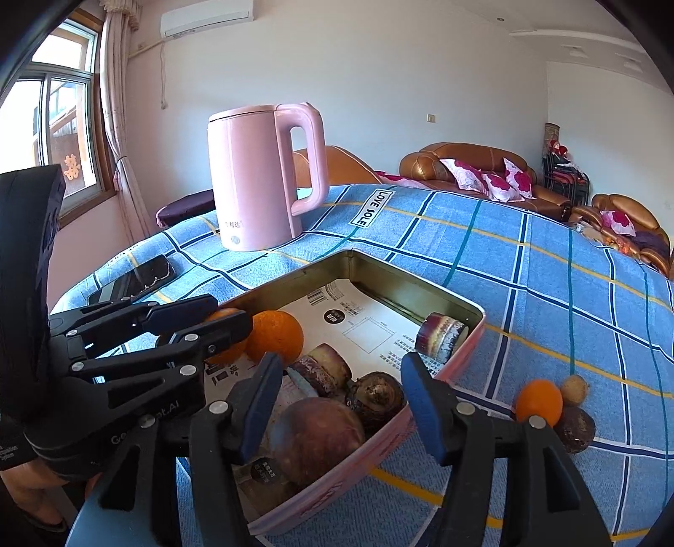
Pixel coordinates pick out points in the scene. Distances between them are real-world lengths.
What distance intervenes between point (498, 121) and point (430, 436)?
11.931 feet

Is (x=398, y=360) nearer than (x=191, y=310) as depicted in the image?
No

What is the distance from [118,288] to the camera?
0.897 ft

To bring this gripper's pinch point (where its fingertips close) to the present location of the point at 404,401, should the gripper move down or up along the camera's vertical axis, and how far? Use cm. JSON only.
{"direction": "down", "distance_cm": 2.9}

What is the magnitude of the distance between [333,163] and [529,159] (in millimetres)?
3378

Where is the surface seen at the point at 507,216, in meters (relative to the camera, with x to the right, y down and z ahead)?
(0.243, -0.106, 0.307)

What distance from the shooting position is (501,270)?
0.855ft

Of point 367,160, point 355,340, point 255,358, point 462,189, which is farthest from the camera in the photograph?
point 367,160

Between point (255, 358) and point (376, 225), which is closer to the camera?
point (255, 358)

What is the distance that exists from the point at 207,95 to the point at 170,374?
2.312m

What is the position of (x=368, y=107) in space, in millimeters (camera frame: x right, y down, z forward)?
(256, -1645, 1910)

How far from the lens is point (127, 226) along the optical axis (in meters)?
1.412

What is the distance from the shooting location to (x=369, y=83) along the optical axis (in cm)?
177.7

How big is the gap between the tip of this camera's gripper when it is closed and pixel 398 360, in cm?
7.5

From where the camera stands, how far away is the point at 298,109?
278mm

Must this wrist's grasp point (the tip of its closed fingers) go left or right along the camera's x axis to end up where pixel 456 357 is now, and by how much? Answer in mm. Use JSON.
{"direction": "right", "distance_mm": 65}

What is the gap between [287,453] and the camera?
9.7cm

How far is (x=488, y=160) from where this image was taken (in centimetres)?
220.3

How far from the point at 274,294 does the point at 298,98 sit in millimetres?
2200

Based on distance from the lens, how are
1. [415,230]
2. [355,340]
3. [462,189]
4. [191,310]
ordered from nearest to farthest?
[191,310], [355,340], [415,230], [462,189]

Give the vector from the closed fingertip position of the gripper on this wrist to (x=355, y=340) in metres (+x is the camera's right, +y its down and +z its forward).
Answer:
(0.012, 0.005, 0.080)

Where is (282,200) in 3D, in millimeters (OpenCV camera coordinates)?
(-84, -128, 352)

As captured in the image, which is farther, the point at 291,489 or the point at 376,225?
the point at 376,225

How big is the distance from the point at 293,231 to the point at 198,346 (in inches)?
11.97

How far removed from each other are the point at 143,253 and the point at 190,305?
308mm

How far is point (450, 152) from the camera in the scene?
2.109 meters

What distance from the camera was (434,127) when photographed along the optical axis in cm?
217.1
